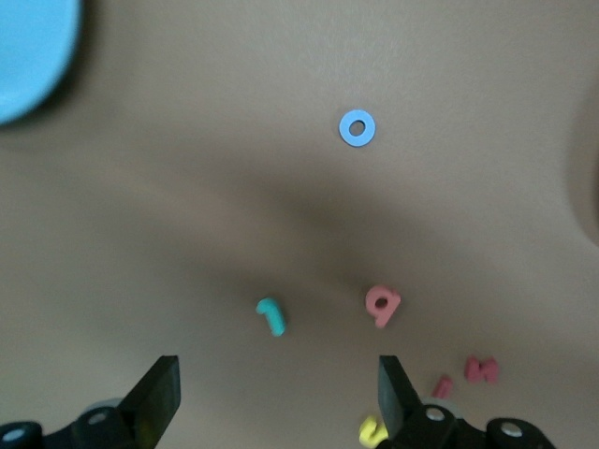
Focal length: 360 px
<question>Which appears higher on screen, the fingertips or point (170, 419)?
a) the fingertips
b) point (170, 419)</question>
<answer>a)</answer>
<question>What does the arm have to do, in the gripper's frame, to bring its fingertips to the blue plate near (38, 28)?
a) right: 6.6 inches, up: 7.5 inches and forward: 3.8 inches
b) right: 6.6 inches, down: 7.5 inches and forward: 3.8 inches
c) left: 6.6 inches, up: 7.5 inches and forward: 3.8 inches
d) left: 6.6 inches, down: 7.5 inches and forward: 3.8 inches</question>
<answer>c)</answer>
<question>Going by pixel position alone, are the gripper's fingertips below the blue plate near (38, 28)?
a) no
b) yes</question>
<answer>b)</answer>
